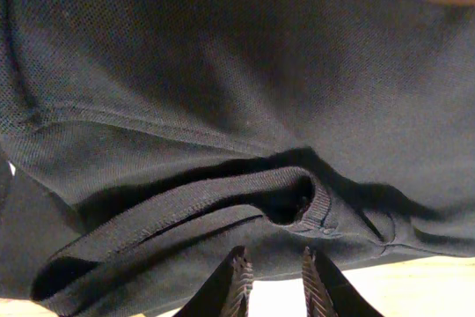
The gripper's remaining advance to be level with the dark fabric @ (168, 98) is 3.9 cm.
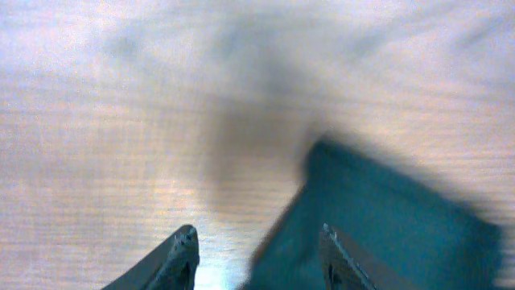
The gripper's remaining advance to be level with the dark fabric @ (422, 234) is 6.6 cm.
